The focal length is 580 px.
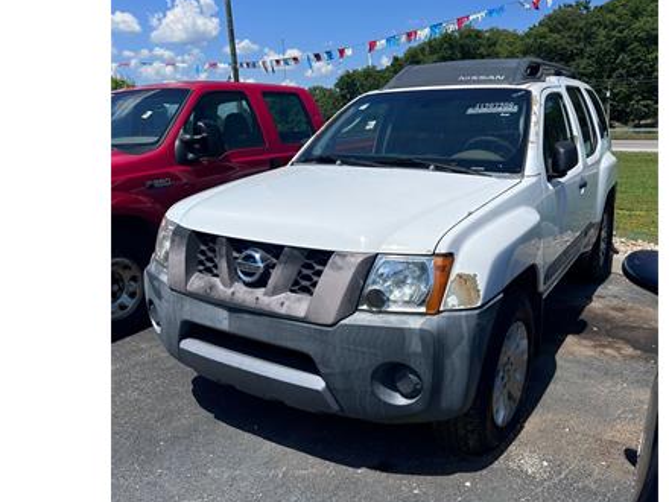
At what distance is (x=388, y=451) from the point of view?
2.93 metres

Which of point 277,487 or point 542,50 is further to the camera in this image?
point 542,50

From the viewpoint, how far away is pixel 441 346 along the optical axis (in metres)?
2.28

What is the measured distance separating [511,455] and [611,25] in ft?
161

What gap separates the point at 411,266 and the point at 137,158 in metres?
3.03

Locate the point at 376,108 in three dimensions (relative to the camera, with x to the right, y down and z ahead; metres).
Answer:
(0.31, -1.04, 4.20)

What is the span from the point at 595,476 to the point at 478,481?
1.82 ft

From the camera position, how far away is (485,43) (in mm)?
54581

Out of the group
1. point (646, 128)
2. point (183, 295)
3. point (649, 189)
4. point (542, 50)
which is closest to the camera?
point (183, 295)

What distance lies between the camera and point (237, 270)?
2.69 metres

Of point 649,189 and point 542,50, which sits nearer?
point 649,189

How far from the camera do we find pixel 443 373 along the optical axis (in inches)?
90.8

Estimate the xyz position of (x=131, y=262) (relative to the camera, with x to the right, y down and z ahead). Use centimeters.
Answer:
(-155, 9, 461)

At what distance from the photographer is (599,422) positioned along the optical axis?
309 centimetres

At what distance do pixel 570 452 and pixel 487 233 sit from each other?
1233 millimetres

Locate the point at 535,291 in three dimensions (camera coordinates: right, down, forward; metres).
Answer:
(1.09, 0.22, 3.06)

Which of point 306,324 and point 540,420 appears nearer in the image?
point 306,324

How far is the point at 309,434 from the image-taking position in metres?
3.11

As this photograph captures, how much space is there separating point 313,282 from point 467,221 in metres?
0.71

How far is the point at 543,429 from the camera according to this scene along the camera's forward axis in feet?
9.96

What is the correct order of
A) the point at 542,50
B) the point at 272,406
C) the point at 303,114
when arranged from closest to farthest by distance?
the point at 272,406 < the point at 303,114 < the point at 542,50

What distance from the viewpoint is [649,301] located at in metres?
5.01

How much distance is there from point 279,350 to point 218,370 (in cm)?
32
